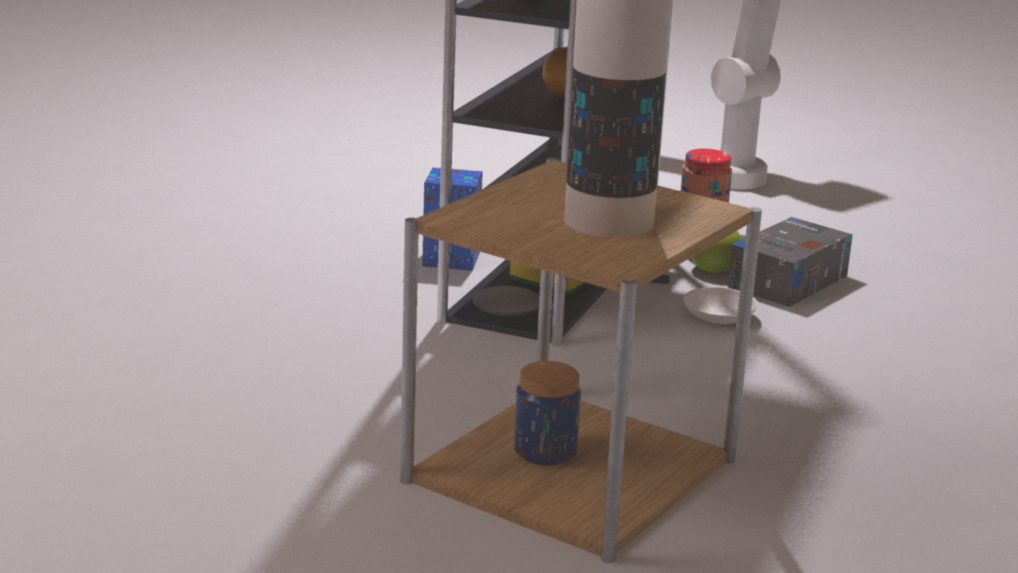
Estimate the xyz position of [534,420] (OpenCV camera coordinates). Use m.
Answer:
(0.026, 0.139, 1.661)

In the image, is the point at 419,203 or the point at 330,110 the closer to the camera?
the point at 419,203

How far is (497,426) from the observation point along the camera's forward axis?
1.761 meters

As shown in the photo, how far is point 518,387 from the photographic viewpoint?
167.9 centimetres

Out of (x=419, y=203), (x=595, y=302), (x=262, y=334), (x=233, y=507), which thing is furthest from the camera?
(x=419, y=203)

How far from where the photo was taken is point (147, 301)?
6.800 feet

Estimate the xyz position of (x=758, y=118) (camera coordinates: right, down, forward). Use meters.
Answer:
(0.401, -0.270, 2.574)

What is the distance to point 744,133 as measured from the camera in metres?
2.568

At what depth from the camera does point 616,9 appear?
145.1 cm

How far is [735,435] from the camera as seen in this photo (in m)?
1.719

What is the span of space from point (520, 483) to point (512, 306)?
1.519 feet

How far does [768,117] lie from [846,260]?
0.802 meters

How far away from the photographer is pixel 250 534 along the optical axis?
5.106 feet

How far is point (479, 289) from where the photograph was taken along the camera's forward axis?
213.4cm

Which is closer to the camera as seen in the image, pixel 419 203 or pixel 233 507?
pixel 233 507

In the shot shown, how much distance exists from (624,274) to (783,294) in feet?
2.448

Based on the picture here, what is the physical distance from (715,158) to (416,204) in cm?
48.1
